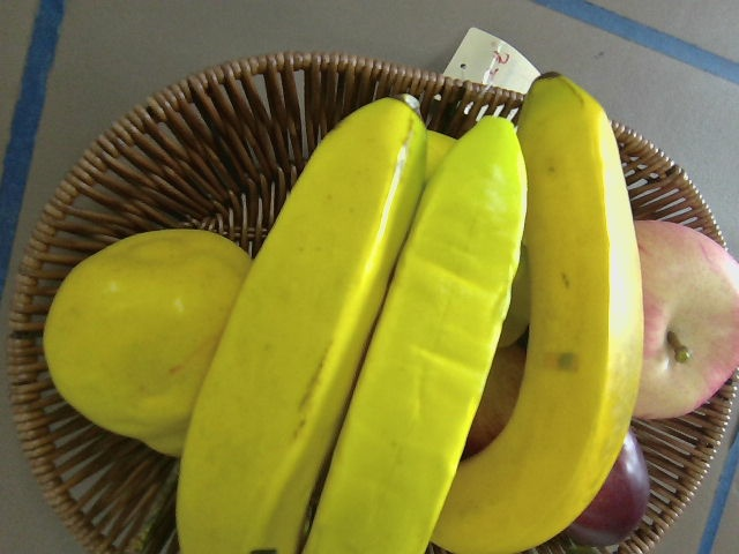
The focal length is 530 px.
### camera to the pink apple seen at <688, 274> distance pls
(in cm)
19.8 centimetres

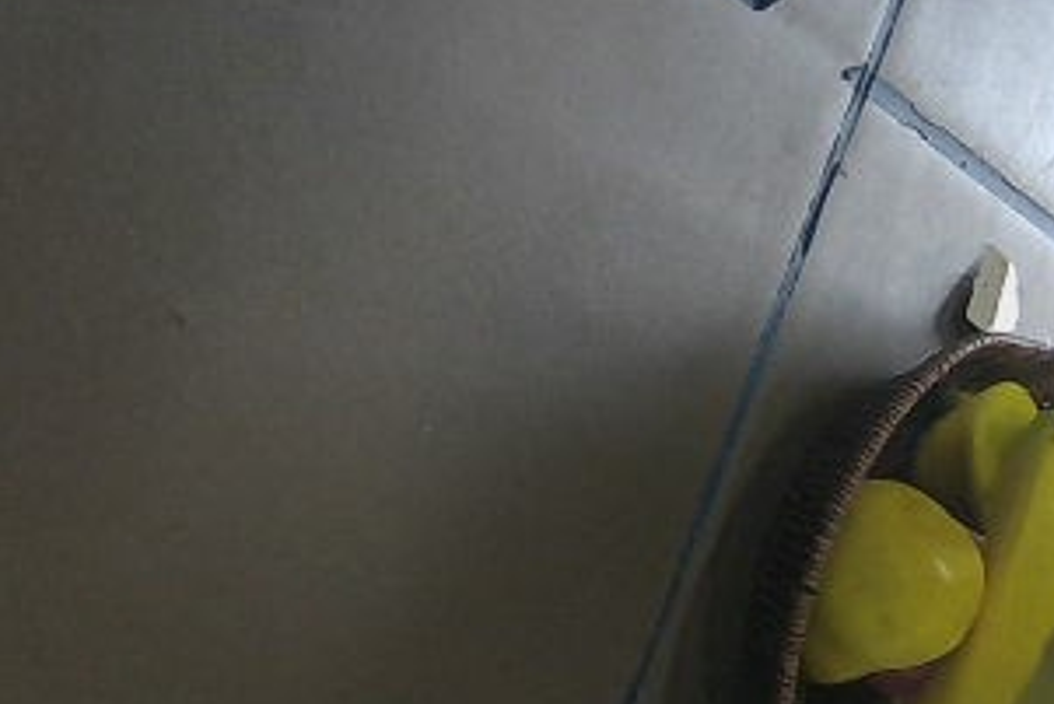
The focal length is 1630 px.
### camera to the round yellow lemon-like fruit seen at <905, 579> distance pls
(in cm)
62.9 centimetres

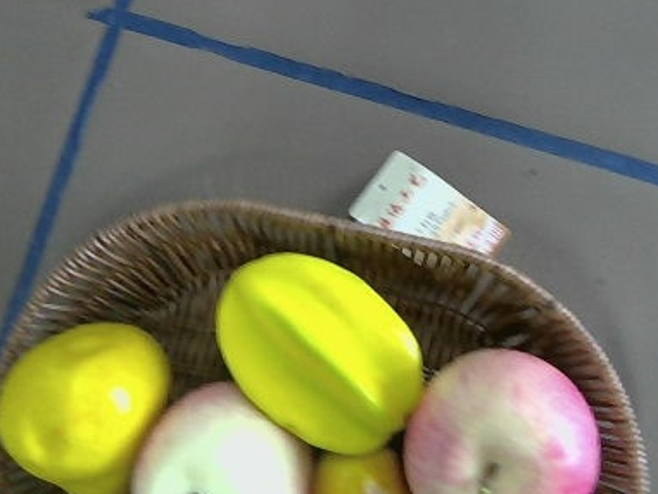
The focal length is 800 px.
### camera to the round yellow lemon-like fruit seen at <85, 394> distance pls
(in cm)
34.2 centimetres

